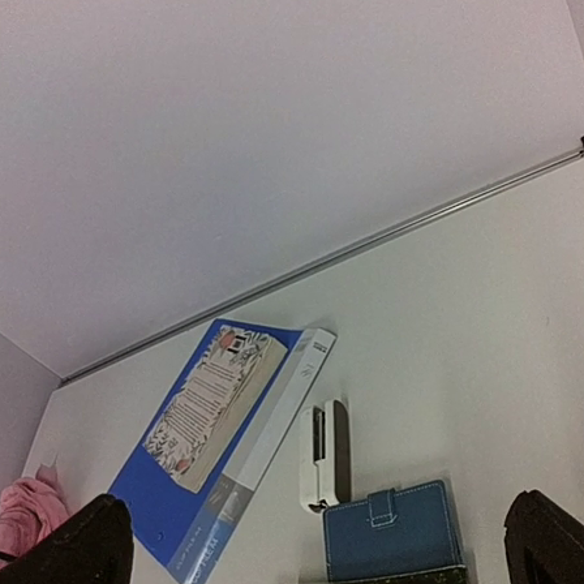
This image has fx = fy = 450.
If the photo were mistakenly rotated 180 degrees and then flipped left-to-right, which side of centre would the blue case at pixel 389,533 be on, right or left?
A) left B) right
Answer:
B)
If the blue book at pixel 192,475 were pushed to the left in the image, would it end up nearer the photo's centre?
A) yes B) no
Answer:
B)
Hit the blue case at pixel 389,533 from its left side, as seen in the image: would it move toward the picture's middle?
A) no B) yes
Answer:
A)
Is the blue book more or less of a hazard to an arm working on the left side of the view than to one on the right?
A) more B) less
Answer:
A)
